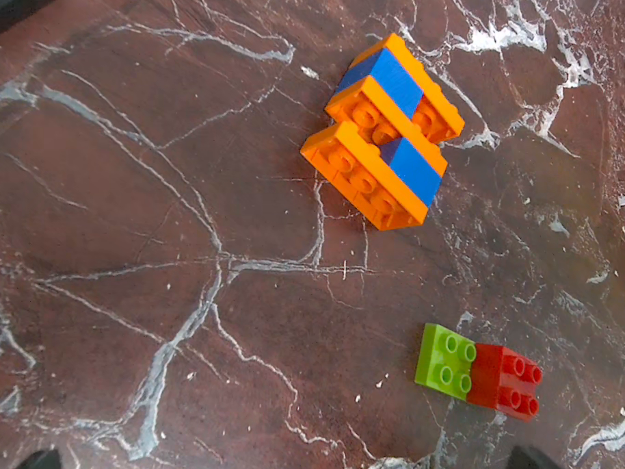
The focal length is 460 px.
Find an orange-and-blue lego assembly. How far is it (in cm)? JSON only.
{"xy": [377, 156], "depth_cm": 22.1}
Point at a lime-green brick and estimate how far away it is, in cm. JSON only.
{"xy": [446, 359], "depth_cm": 25.6}
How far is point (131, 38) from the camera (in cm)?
19.8
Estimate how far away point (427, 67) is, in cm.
29.1
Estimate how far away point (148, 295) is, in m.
0.188
